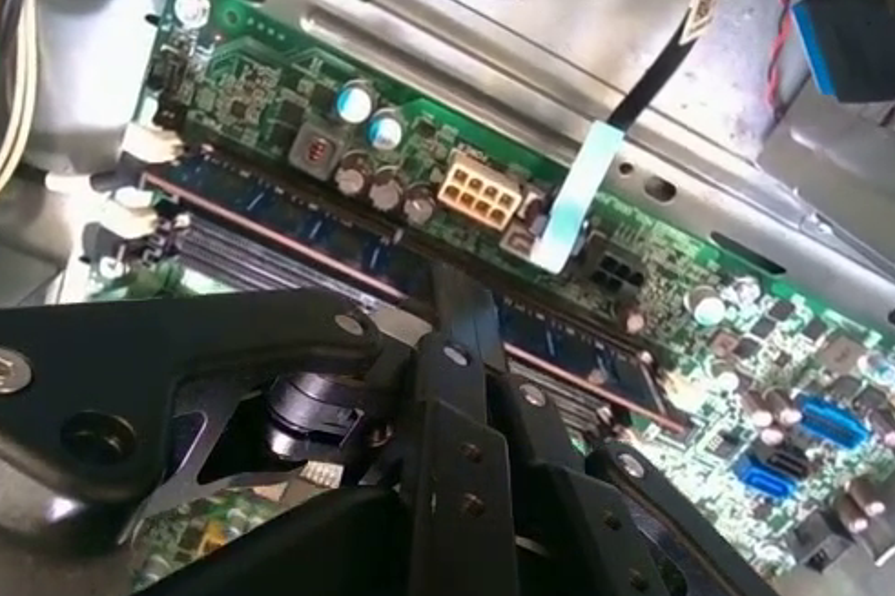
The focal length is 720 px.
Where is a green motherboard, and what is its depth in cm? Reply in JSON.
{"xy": [792, 400], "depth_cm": 21.0}
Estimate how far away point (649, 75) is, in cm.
16.8
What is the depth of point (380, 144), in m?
0.172
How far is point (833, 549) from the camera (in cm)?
22.7
